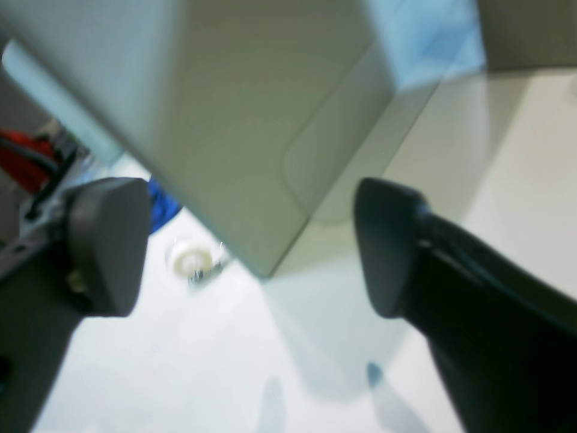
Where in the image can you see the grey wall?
(220, 120)

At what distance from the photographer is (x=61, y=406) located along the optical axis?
43.1 cm

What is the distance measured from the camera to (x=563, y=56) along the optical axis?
352mm

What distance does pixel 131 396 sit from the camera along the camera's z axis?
1.288ft

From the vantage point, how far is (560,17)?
0.33m

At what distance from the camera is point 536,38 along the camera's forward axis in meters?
0.35
